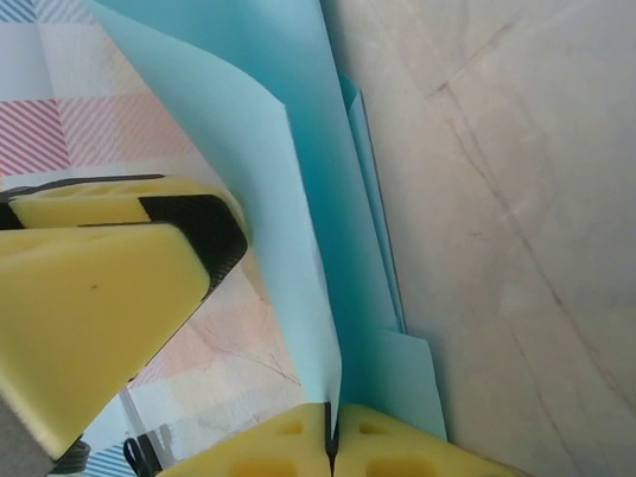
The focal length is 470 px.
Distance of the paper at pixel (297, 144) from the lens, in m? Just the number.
0.088
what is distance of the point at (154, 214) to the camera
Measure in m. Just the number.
0.109
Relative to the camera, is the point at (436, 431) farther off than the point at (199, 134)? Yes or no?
no
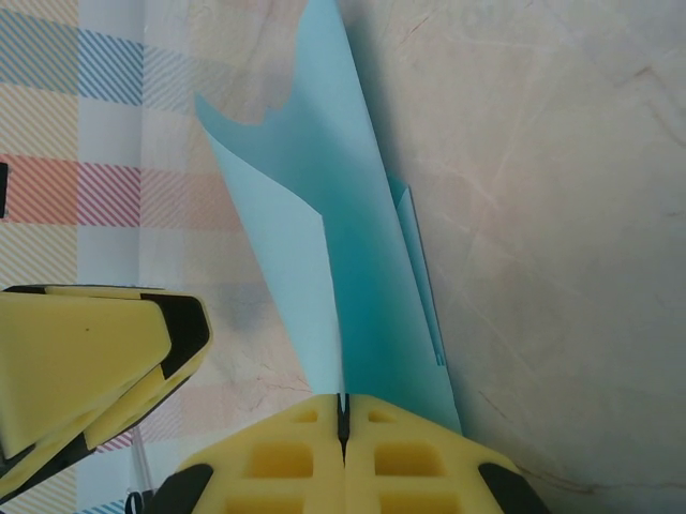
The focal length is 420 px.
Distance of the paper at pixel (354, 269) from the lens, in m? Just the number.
0.103
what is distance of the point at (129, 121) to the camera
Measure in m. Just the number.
0.595
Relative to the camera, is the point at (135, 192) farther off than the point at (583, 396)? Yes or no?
yes
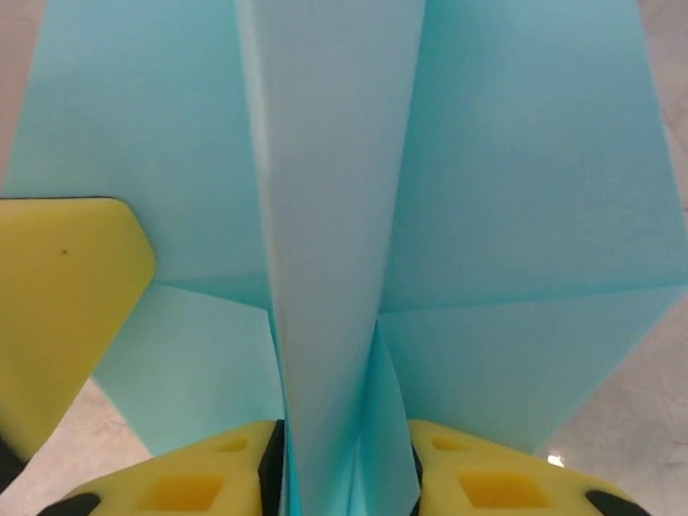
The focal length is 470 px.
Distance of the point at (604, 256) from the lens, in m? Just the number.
0.087
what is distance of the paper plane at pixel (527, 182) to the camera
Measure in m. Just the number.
0.085
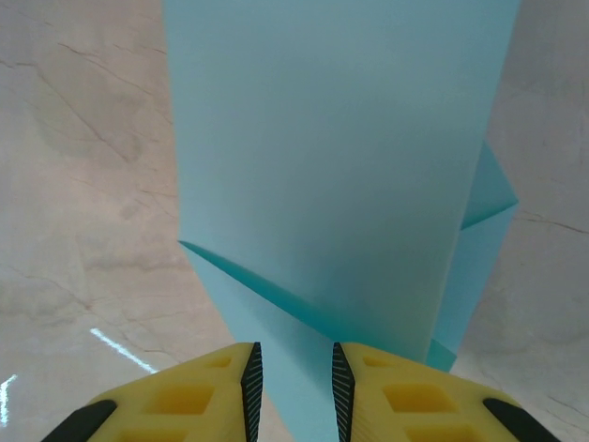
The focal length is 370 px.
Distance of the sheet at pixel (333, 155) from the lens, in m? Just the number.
0.120
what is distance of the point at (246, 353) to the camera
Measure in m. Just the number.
0.082
